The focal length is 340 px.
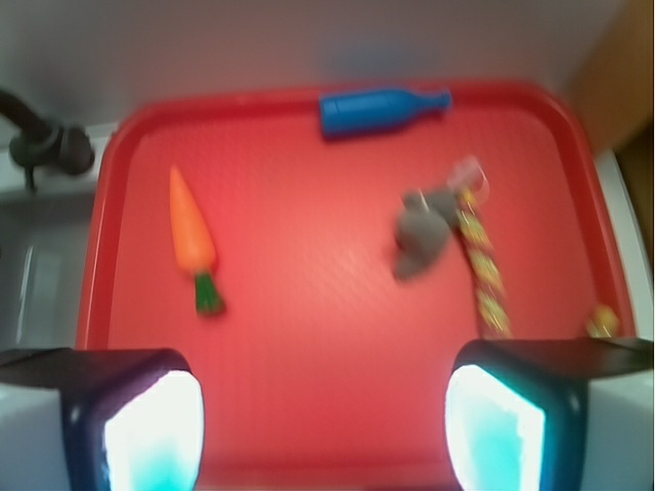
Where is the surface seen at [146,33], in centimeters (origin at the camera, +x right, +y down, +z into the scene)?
(-12.5, -16.5, 24.2)

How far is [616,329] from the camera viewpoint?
22.9cm

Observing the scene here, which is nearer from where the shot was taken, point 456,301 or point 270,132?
point 456,301

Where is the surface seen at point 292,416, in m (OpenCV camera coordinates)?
(-0.013, 0.117, 0.234)

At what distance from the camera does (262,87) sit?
0.293 metres

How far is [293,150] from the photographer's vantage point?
28.9cm

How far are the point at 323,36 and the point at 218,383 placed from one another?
0.896 feet

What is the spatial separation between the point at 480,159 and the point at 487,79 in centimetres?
7.6

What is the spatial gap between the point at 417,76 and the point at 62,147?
1.018ft

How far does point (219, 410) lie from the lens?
23.8 centimetres

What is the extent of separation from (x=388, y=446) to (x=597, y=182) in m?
0.263

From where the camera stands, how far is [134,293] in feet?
0.869

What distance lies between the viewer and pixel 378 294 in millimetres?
253

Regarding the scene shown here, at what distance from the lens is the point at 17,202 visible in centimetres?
29.9

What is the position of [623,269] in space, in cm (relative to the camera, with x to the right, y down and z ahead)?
(23.9, 1.5, 23.7)

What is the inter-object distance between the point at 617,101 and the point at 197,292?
1.201 feet

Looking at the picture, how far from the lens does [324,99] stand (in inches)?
10.76

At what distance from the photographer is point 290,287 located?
258mm

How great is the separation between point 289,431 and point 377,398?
2.58 inches
